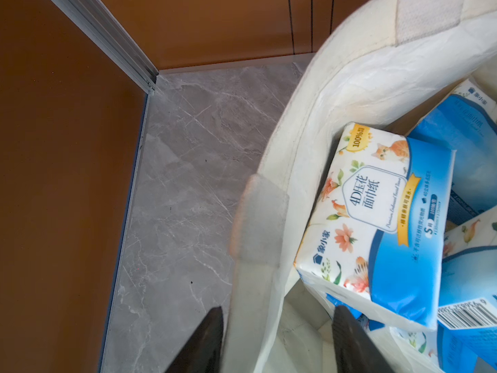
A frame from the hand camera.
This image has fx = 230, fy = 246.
Centering the tool tip on the floral pack @ (370, 251) calls for a sideways translation of 0.060 m right.
To be level with the floral pack @ (370, 251), the gripper must still advance 0.059 m.
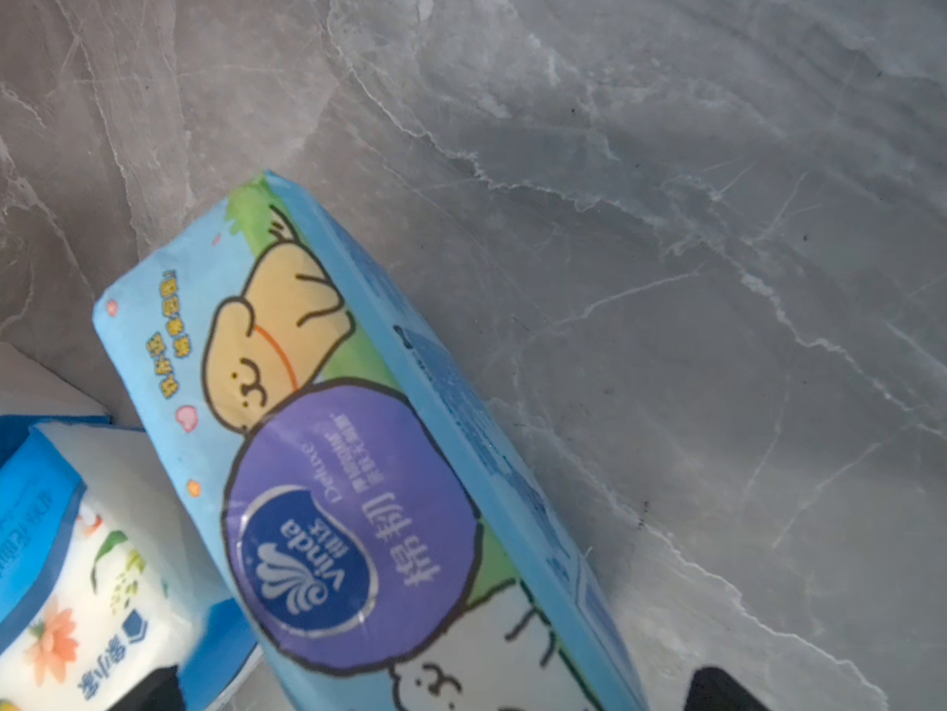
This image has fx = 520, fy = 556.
Centering the tool tip on the paler blue cartoon-printed tissue pack @ (392, 549) calls for a sideways translation of 0.009 m left.
To be level with the pale blue pack @ (63, 594), the gripper must still advance 0.023 m.
